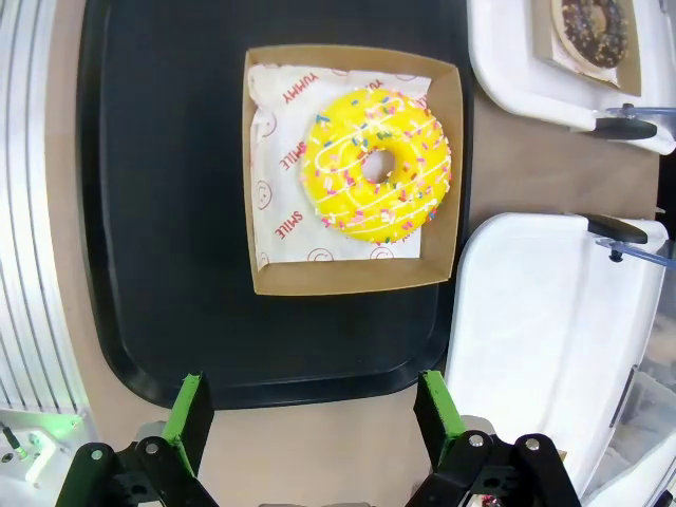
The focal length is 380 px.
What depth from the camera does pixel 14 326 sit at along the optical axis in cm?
33.7

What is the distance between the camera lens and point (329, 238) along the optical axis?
0.26 m

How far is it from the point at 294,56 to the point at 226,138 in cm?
6.7

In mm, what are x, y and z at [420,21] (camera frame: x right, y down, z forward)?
(59, -172, 232)

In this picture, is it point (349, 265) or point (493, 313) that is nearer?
point (349, 265)

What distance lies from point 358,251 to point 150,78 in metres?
0.18

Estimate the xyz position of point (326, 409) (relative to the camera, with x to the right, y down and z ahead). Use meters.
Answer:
(-0.009, 0.119, 0.293)

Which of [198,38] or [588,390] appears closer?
[198,38]

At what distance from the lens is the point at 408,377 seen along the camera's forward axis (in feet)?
0.95

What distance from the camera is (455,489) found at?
7.5cm

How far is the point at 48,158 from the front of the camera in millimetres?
197

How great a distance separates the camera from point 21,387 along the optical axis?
1.160 feet

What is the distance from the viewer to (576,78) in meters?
0.26

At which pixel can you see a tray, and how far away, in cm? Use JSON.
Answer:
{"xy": [169, 317], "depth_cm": 24.7}

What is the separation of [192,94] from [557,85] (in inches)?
11.21

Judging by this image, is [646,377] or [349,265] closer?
[349,265]

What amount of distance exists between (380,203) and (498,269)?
125mm

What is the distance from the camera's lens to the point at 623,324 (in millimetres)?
362
